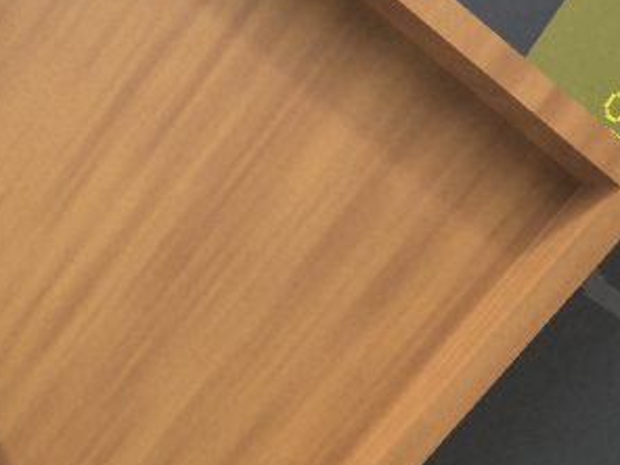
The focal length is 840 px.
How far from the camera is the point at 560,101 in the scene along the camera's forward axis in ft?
0.493

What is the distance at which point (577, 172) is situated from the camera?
0.555ft

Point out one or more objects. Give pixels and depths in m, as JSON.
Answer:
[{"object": "tray", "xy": [95, 254], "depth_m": 0.177}]

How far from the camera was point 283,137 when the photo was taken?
0.573ft

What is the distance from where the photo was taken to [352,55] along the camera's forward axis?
173 mm

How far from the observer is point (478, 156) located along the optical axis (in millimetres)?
174

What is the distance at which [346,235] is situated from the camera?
17.6 centimetres

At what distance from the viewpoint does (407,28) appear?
0.541 feet
